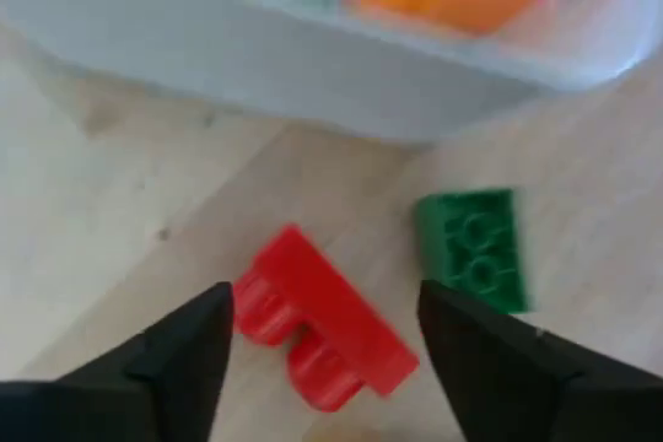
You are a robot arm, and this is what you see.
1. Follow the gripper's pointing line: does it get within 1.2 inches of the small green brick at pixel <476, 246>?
No.
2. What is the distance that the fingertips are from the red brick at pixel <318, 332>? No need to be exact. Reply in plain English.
Roughly 1 inch.
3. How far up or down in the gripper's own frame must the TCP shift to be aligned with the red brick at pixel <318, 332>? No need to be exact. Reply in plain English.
Move the gripper 1 inch down.
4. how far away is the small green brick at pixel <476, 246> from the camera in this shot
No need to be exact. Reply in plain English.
Roughly 6 inches.
